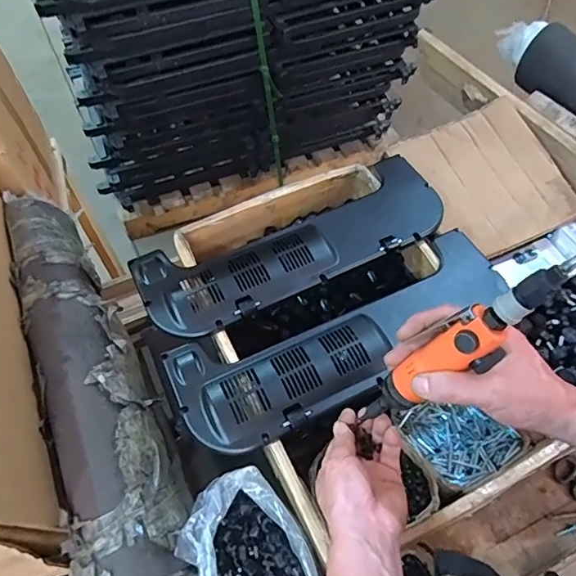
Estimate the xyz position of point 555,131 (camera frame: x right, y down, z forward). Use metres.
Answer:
(0.470, -0.275, 0.868)

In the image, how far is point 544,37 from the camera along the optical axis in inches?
40.90

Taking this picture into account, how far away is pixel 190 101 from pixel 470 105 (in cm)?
86.6

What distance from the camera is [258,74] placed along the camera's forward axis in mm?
1453

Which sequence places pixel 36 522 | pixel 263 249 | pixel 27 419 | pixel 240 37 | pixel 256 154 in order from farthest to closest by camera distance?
pixel 256 154, pixel 240 37, pixel 263 249, pixel 27 419, pixel 36 522

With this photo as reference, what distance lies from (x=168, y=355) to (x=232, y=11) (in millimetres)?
975

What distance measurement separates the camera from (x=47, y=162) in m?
1.031

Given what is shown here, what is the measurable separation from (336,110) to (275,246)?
130.9 cm

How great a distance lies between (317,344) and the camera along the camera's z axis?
644 mm

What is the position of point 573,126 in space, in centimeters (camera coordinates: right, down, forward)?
(54.8, -31.0, 95.0)

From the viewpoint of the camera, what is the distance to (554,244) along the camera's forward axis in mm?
857

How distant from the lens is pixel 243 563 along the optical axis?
56.9 cm

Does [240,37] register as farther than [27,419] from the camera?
Yes

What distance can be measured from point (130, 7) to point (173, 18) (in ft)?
0.341

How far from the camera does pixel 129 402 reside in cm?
62.1

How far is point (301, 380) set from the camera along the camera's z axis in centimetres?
61.9

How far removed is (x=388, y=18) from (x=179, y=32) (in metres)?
0.794

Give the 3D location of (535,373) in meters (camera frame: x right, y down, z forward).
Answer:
(0.209, 0.072, 0.417)

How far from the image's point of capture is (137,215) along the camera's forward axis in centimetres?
171.0

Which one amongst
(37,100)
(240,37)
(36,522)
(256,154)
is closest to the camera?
(36,522)

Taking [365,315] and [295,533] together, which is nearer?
[295,533]

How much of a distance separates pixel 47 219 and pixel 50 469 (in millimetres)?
378

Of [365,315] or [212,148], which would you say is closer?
[365,315]
